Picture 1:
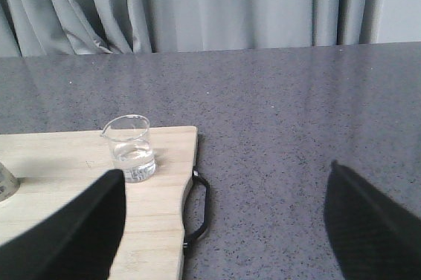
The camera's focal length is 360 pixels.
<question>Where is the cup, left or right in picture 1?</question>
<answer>left</answer>
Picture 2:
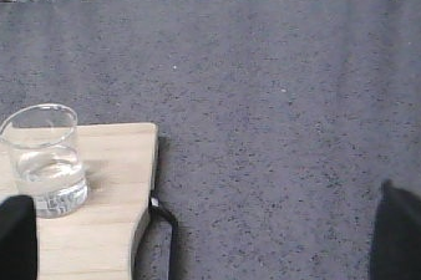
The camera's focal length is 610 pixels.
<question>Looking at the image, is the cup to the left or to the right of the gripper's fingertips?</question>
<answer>left</answer>
